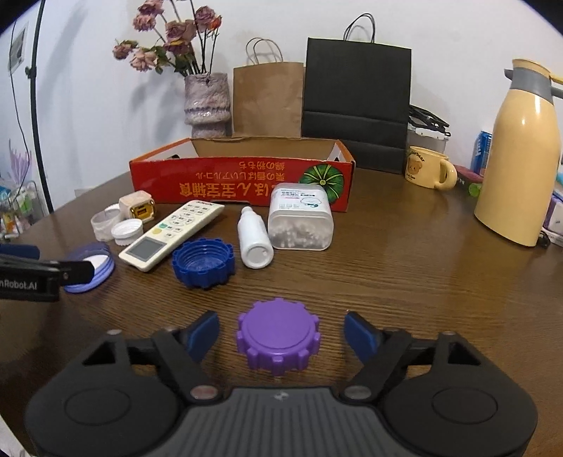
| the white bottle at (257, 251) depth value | 0.228 m |
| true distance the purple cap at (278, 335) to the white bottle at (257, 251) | 0.093 m |
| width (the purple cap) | 0.052 m |
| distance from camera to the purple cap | 0.152 m |
